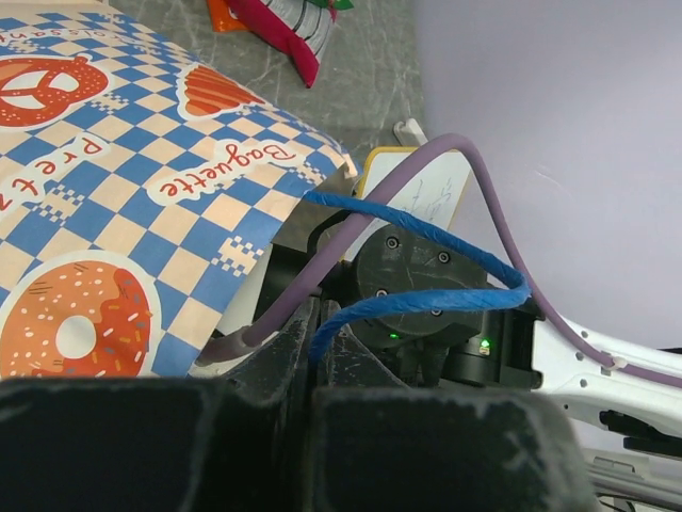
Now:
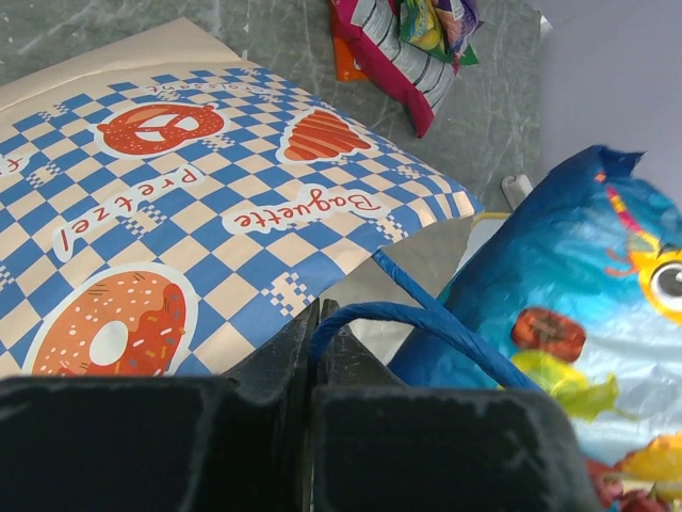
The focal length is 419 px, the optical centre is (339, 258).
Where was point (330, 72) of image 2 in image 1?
[206, 22]
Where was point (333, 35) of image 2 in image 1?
out of view
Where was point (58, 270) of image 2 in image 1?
out of view
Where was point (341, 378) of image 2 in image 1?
on the gripper
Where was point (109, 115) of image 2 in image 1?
out of view
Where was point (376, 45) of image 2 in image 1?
out of view
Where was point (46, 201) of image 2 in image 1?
out of view
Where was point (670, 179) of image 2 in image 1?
[534, 109]
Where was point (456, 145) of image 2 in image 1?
[345, 94]
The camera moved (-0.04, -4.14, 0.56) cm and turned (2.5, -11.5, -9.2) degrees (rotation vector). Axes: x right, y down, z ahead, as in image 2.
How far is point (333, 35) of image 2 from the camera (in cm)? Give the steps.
In image 1: out of view, so can't triangulate
Depth ≈ 50.8 cm
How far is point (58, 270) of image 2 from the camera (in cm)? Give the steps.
In image 1: out of view, so can't triangulate
Depth ≈ 14.9 cm
